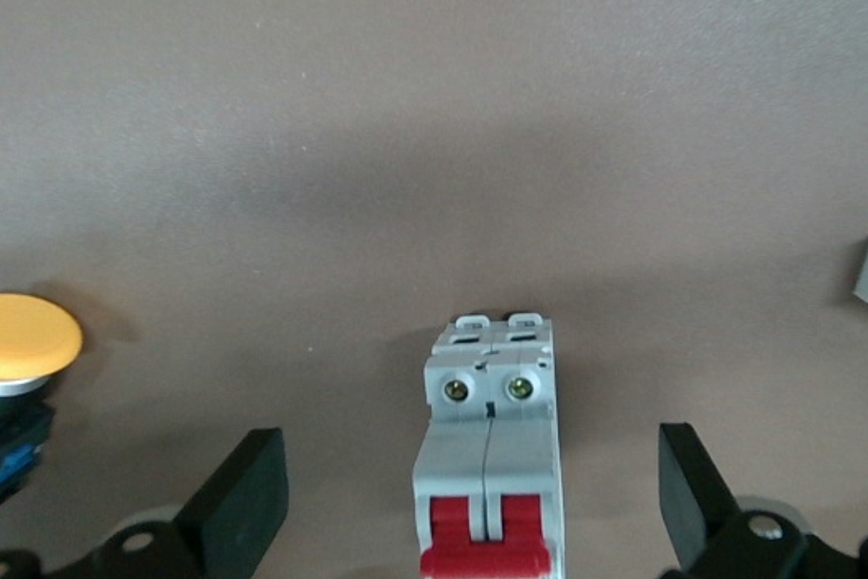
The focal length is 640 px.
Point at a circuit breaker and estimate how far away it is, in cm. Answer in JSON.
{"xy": [488, 465], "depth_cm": 15.7}
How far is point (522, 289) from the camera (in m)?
0.21
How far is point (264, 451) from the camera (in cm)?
13.7
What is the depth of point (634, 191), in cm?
20.4
